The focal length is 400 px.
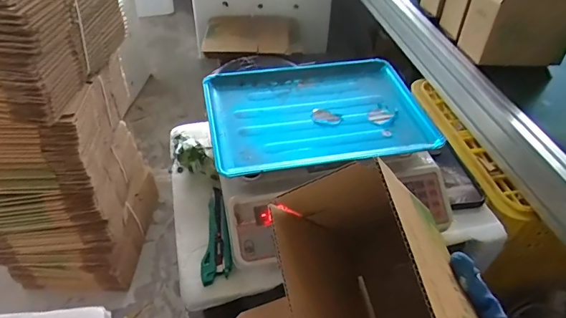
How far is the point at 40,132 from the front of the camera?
56.7cm

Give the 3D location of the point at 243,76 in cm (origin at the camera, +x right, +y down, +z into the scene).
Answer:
(-7.0, -14.7, 71.2)

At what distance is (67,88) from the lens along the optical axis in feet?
1.82

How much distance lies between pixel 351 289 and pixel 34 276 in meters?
0.72

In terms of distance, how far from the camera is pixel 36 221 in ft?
2.22

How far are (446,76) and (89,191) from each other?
80.5cm

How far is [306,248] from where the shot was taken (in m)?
0.37

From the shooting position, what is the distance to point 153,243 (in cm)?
95.9

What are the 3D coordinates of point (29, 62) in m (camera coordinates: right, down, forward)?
(-0.298, -0.113, 0.471)

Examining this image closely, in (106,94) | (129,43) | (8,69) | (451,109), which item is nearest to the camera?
(8,69)

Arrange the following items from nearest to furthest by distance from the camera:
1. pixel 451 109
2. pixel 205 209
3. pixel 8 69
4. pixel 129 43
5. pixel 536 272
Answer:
1. pixel 8 69
2. pixel 205 209
3. pixel 536 272
4. pixel 451 109
5. pixel 129 43

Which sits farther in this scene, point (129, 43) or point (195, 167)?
point (129, 43)

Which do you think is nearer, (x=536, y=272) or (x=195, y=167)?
(x=195, y=167)

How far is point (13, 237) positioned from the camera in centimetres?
69.4

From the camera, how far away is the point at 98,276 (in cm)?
80.9

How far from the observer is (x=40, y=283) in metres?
0.85

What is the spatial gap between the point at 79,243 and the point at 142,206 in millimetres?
246

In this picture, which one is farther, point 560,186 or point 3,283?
point 3,283

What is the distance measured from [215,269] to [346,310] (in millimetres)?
223

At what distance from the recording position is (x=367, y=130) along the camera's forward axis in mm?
651

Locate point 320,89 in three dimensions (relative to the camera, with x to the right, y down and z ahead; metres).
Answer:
(0.067, -0.125, 0.716)

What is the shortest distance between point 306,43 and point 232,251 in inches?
50.79

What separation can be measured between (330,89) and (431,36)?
0.47m
